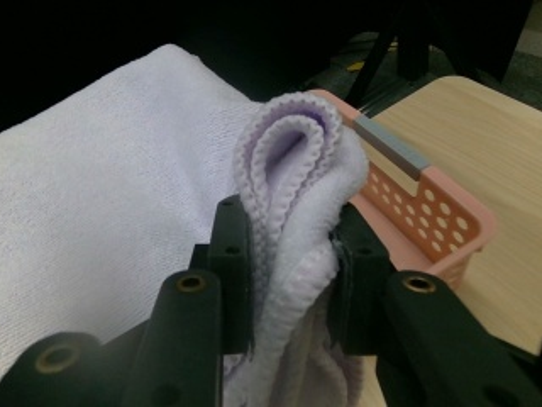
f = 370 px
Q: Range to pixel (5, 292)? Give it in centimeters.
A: roughly 11.2 cm
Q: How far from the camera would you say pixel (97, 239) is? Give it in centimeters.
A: roughly 13.6 cm
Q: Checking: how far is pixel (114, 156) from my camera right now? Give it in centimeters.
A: roughly 16.1 cm
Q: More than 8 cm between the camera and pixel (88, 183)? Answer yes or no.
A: yes
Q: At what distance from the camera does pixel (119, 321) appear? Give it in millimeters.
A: roughly 120 mm
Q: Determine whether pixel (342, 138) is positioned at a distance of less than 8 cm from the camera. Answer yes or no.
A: no
